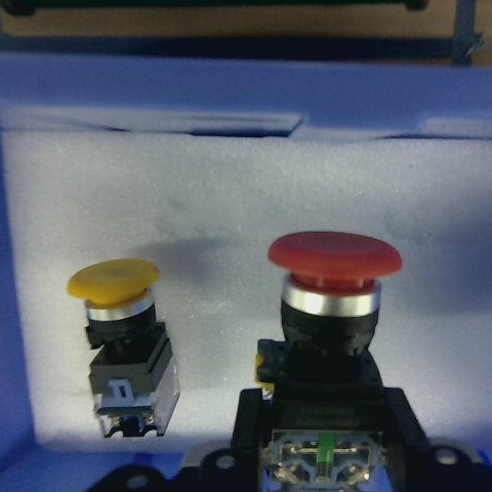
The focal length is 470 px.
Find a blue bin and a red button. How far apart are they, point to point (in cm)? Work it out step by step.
Blue bin: at (1, 91), depth ≈ 12.6 cm
Red button: at (327, 261), depth ≈ 14.1 cm
Difference in the image plane ≈ 9.9 cm
Depth difference = 14.1 − 12.6 = 1.5 cm
Total distance = √(difference in the image plane² + depth difference²) = √(9.9² + 1.5²) = 10.0 cm
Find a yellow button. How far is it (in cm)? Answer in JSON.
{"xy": [111, 282], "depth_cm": 19.3}
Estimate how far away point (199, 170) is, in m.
0.222
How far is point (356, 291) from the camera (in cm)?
14.1
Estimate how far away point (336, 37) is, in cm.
21.7
